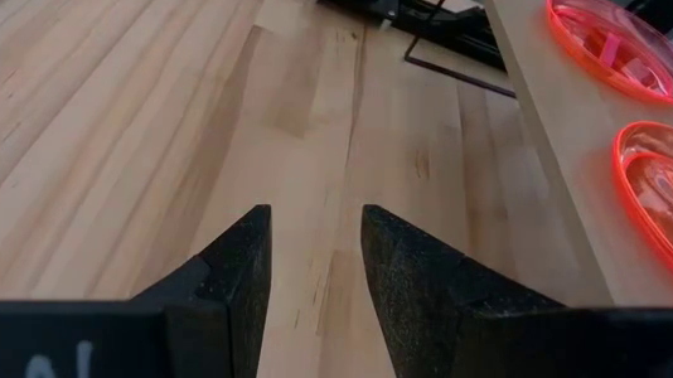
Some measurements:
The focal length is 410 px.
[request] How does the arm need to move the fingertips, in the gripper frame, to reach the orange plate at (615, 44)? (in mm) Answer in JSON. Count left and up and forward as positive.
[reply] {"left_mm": -299, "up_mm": 25, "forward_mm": 298}
